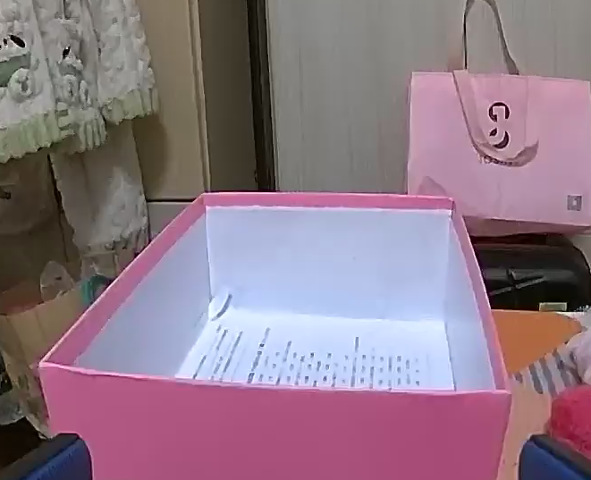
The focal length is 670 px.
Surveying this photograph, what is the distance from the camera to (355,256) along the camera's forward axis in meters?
0.53

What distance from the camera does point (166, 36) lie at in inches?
51.29

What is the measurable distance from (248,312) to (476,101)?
27.04 inches

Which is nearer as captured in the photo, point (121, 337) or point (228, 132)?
point (121, 337)

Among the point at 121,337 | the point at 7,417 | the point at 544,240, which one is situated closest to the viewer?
the point at 121,337

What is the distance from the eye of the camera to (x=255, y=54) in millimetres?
1243

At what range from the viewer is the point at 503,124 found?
1.06m

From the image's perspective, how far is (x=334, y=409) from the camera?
258mm

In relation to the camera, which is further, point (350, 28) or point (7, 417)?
point (7, 417)

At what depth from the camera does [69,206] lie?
4.300ft

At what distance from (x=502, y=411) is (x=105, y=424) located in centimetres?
17.0

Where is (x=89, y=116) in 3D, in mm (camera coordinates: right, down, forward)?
(-369, -226, 1153)

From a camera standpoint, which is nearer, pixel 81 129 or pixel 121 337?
pixel 121 337

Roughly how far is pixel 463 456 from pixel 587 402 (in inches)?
5.91

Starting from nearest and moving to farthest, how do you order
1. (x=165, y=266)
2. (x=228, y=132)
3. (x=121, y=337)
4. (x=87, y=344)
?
(x=87, y=344) → (x=121, y=337) → (x=165, y=266) → (x=228, y=132)

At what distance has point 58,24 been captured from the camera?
42.12 inches

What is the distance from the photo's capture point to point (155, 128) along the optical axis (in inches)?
54.08

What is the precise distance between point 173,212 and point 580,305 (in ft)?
2.80

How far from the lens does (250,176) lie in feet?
5.00

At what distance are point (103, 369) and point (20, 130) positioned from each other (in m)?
0.75

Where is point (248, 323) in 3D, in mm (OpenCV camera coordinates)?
(-39, 69, 553)

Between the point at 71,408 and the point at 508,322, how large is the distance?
1.286ft

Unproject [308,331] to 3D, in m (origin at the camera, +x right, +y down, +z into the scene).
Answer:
(0.011, 0.073, 0.537)
